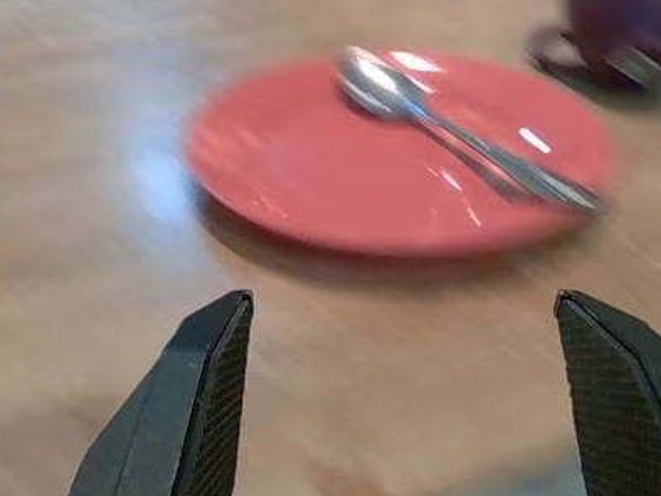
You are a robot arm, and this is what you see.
If I'm looking through this camera, how far away is the spot at column 468, row 177?
Approximately 0.300 metres
How far would I have to move to get from the spot at column 468, row 177 to the spot at column 584, row 402 in a straight line?
Approximately 0.210 metres
So how far is the spot at column 586, row 199 from the spot at column 404, row 199?
Approximately 0.075 metres
Report the depth difference of the spot at column 170, row 32 with respect to the spot at column 404, row 199.
Approximately 0.211 metres
what's the real distance the spot at column 340, row 404 to the spot at column 170, row 32
Approximately 0.373 metres
Please tell me whether the spot at column 584, row 402 or the spot at column 340, row 404 is farther from the camera.
The spot at column 340, row 404
